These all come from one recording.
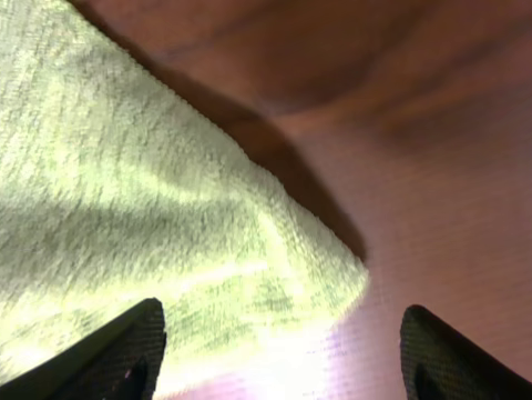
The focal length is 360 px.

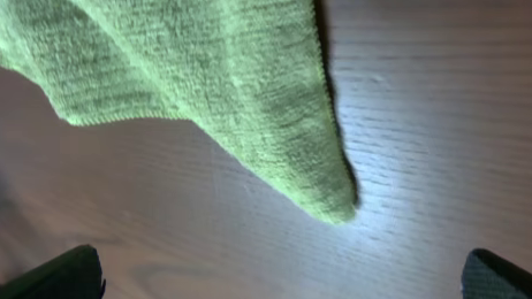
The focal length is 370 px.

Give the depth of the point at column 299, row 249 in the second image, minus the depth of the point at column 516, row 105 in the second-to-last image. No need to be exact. 8 cm.
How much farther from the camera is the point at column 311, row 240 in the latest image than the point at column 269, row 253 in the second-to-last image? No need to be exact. 7 cm.
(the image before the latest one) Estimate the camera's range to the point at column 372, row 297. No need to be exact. 16 cm.
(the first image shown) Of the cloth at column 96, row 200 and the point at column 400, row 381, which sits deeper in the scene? The point at column 400, row 381.
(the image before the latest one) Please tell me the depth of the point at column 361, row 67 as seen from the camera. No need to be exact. 13 cm.
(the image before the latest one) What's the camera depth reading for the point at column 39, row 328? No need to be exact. 16 cm.
